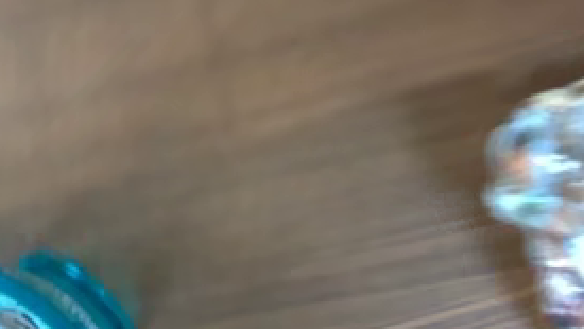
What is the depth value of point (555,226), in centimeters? approximately 38.1 centimeters
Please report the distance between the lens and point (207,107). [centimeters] approximately 39.2 centimeters
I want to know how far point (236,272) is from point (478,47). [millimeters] approximately 186 millimeters
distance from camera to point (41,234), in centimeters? approximately 37.3 centimeters
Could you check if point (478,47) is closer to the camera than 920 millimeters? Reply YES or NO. YES
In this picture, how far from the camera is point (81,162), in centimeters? approximately 38.0 centimeters
